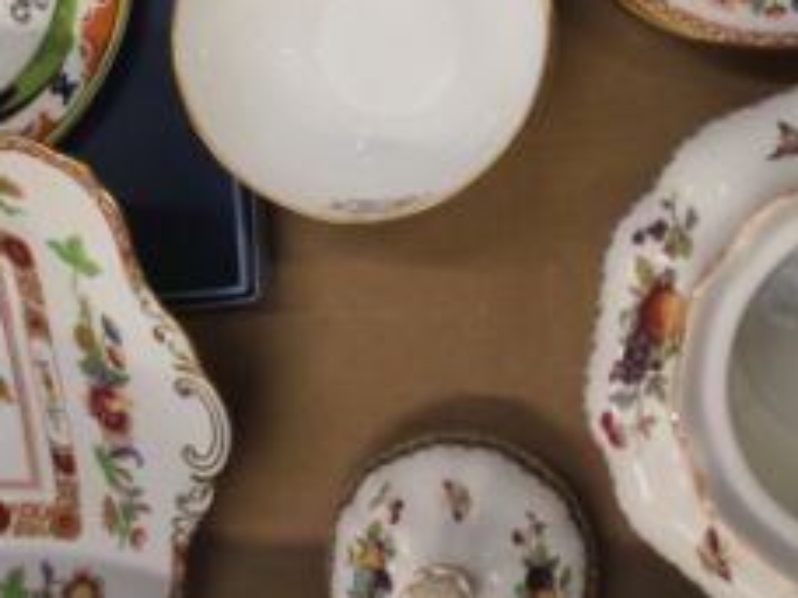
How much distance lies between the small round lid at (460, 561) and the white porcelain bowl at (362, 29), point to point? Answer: 184 mm
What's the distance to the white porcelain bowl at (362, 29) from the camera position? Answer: 678 mm
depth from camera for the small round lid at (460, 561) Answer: 622 mm
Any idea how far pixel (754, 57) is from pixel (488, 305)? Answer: 124 mm
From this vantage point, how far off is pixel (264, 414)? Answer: 679 mm
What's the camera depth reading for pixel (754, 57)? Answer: 660 mm
